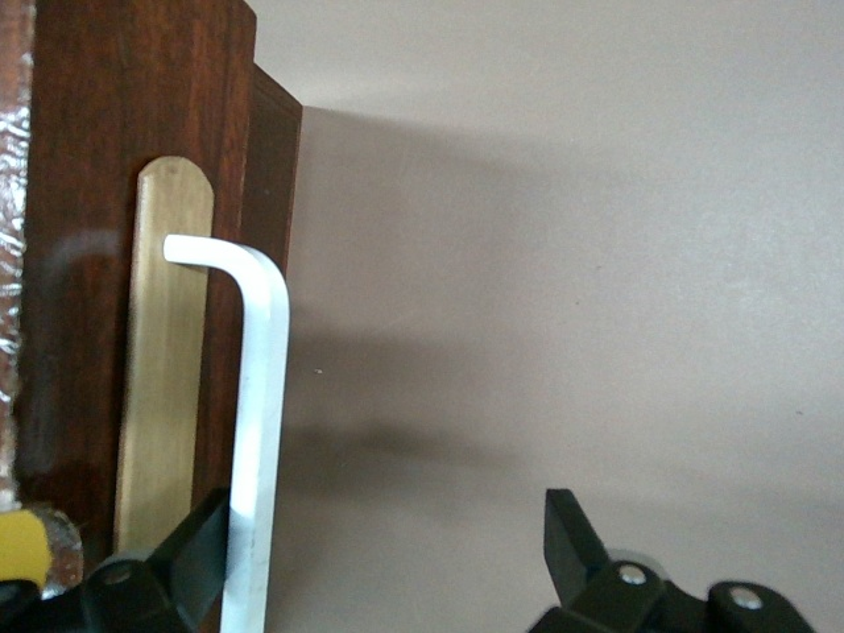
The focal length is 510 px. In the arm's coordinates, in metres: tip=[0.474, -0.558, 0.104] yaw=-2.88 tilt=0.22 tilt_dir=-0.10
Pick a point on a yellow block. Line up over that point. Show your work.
Yellow block: at (24, 547)
Going straight down, the gripper lands at: (450, 435)
Error right in the image ≈ -0.063 m
Error up in the image ≈ 0.016 m, after correcting for the viewing angle (in raw pixels, the point is below the landing spot)
Image right, in the arm's axes = (cos(yaw), sin(yaw)) = (cos(-2.88), sin(-2.88)) = (-0.966, -0.259)
Image up, in the arm's axes = (-sin(yaw), cos(yaw)) = (0.259, -0.966)
Move = error right × image right + error up × image up = -0.063 × (-0.966, -0.259) + 0.016 × (0.259, -0.966) = (0.065, 0.001) m
Target = tip + move = (0.474, -0.558) + (0.065, 0.001) = (0.539, -0.557) m
Distance to move = √(0.065² + 0.001²) = 0.065 m
Lined up already (within 0.02 m)? 0.065 ≥ 0.02, so no
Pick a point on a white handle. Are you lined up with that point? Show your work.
White handle: at (259, 280)
Going straight down, the gripper lands at: (450, 435)
Error right in the image ≈ -0.024 m
Error up in the image ≈ 0.075 m
Image right, in the arm's axes = (cos(yaw), sin(yaw)) = (cos(-2.88), sin(-2.88)) = (-0.966, -0.259)
Image up, in the arm's axes = (-sin(yaw), cos(yaw)) = (0.259, -0.966)
Move = error right × image right + error up × image up = -0.024 × (-0.966, -0.259) + 0.075 × (0.259, -0.966) = (0.043, -0.066) m
Target = tip + move = (0.474, -0.558) + (0.043, -0.066) = (0.517, -0.624) m
Distance to move = √(0.043² + (-0.066)²) = 0.079 m
Lined up (within 0.02 m)? 0.079 ≥ 0.02, so no
